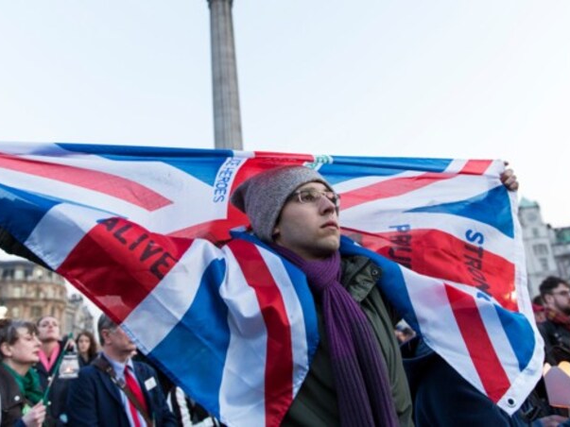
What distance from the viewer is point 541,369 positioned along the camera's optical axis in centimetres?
243

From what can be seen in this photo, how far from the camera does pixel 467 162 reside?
11.7 feet

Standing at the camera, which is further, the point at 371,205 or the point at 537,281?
the point at 537,281

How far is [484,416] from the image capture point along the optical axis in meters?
2.21

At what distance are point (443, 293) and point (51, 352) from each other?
19.4 ft

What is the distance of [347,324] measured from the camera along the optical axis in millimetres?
1981

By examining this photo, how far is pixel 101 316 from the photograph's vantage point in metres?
4.64

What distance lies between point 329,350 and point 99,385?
2.91 metres

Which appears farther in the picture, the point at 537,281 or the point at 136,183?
the point at 537,281

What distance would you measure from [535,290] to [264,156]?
266 ft

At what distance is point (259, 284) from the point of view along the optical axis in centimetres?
211

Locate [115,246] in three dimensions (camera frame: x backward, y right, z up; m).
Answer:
(-2.04, -0.67, -0.13)

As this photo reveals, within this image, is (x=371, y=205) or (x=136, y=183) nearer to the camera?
(x=136, y=183)

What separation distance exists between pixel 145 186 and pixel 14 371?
2620 millimetres

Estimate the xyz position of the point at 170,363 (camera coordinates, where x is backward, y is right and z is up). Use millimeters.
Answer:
(-1943, -428, -560)

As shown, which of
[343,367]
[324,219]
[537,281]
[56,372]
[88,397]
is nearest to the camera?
[343,367]

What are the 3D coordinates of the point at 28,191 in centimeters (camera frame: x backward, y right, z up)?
(-220, -110, 10)

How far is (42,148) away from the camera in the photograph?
2.49m

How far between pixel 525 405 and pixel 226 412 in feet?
5.55

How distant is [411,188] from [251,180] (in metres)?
1.25

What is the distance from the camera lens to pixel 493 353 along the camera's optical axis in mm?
2387

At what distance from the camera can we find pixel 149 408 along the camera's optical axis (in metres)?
4.40

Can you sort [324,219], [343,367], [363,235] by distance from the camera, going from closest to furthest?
[343,367] → [324,219] → [363,235]
